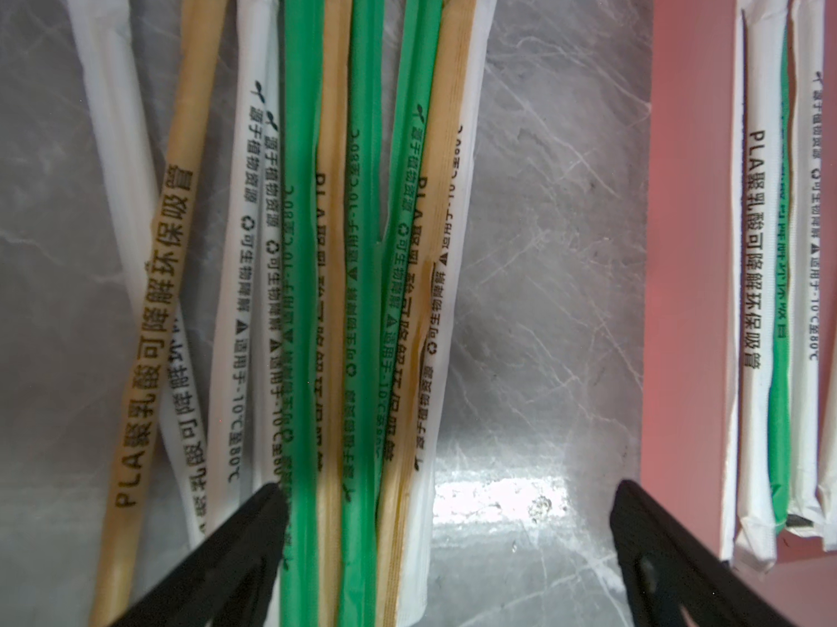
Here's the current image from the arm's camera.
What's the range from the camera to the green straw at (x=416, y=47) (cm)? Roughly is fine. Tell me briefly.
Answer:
Looks like 13 centimeters.
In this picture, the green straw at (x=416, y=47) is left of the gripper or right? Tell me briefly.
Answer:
left
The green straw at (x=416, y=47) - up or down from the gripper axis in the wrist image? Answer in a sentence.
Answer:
The gripper should go up.
